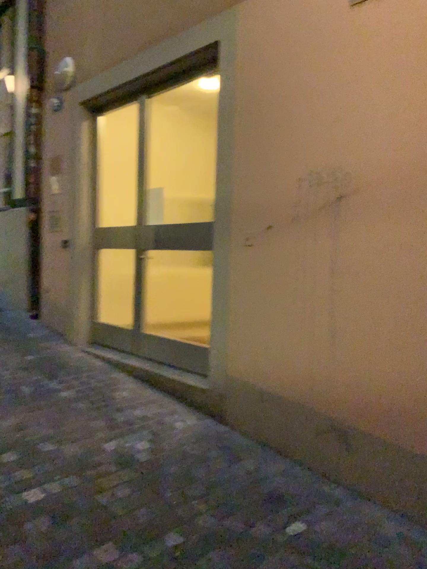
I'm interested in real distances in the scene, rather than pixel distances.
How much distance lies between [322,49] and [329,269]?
115 centimetres

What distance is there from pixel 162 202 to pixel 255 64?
53.9 inches

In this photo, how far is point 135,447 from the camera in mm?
2568

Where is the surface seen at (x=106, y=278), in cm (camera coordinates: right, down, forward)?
(-105, 0, 470)

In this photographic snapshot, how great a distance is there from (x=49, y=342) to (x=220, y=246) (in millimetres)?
2251

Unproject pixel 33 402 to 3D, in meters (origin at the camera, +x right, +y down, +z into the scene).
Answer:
(-1.15, 0.79, 3.04)

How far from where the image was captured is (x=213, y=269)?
2918mm

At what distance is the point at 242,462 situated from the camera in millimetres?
2502

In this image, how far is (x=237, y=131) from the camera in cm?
285

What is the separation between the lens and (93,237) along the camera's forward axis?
176 inches

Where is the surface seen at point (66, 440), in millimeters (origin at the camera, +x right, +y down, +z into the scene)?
(-794, 881, 2580)

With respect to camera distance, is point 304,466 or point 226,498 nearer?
point 226,498

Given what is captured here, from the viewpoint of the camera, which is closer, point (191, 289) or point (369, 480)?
point (369, 480)

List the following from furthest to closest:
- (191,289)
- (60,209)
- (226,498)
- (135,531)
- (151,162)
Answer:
(60,209), (151,162), (191,289), (226,498), (135,531)

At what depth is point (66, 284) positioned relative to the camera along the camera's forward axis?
4383mm

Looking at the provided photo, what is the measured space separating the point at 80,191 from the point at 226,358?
235 centimetres

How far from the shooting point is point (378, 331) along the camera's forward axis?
224cm

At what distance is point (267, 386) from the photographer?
2.71 metres

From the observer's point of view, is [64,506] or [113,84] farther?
[113,84]

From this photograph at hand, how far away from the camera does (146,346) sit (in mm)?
3891

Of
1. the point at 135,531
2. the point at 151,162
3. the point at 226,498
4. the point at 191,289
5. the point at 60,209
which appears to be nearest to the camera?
the point at 135,531

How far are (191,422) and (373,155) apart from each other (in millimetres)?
1863

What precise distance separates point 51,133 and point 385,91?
125 inches
